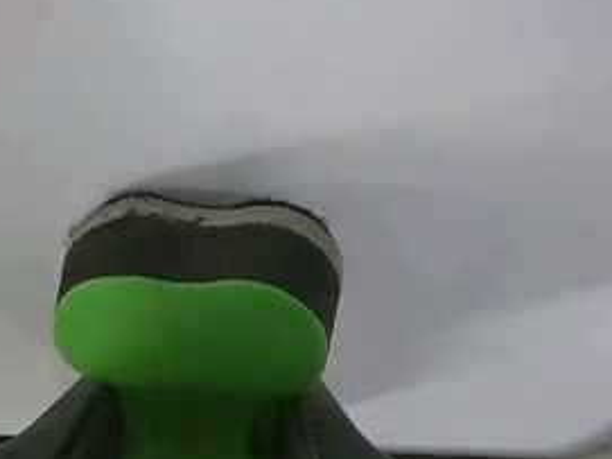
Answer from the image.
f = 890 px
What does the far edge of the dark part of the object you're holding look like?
It has a lighter greyish band with a rough, fuzzy dark edge.
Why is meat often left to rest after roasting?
Resting helps the meat keep more of its juices when it is cut.
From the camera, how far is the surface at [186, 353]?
about 113 mm
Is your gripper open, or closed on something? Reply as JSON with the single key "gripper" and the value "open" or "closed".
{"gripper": "closed"}
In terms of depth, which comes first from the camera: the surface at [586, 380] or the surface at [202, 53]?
the surface at [202, 53]
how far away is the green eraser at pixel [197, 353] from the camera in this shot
about 113 mm
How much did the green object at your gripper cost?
I can't tell its price from a photo.
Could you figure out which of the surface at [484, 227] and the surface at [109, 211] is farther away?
the surface at [484, 227]
